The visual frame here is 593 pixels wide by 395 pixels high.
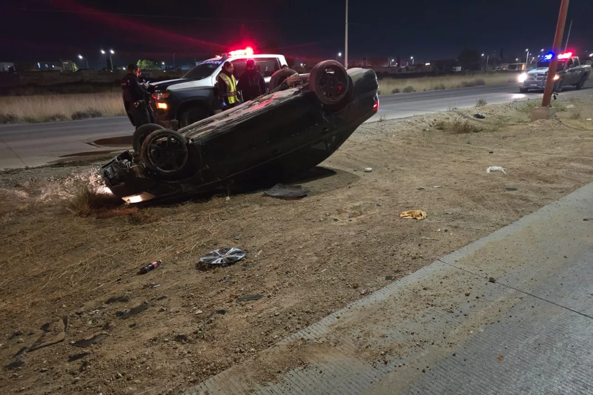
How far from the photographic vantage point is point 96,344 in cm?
261

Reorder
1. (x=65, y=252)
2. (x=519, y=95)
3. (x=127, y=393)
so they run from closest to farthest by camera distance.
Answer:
1. (x=127, y=393)
2. (x=65, y=252)
3. (x=519, y=95)

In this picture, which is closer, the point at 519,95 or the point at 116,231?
the point at 116,231

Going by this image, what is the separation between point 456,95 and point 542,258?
81.5 ft

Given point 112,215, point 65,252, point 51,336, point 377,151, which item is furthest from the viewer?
point 377,151

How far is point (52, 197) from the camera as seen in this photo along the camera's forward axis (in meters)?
5.84

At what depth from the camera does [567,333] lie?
102 inches

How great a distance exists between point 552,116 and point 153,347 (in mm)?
13139

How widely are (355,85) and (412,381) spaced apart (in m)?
4.97

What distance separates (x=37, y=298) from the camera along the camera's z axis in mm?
3170

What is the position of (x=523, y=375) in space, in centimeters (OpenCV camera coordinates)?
(134, 105, 225)

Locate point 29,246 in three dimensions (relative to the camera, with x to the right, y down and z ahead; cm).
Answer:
(-291, 53, 413)

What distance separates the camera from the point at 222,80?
837cm

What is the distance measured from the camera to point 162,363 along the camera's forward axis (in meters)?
2.39

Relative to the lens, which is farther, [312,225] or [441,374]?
[312,225]

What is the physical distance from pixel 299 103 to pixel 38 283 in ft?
13.1

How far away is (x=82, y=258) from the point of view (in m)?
3.86

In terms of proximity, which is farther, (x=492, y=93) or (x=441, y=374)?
(x=492, y=93)

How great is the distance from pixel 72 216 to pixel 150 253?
1.75 m

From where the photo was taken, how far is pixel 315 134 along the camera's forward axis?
5957mm

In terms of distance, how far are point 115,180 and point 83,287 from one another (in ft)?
6.35

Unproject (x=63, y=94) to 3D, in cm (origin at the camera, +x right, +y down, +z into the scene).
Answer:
(-1930, -853, 3147)

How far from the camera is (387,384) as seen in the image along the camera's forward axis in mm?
2213
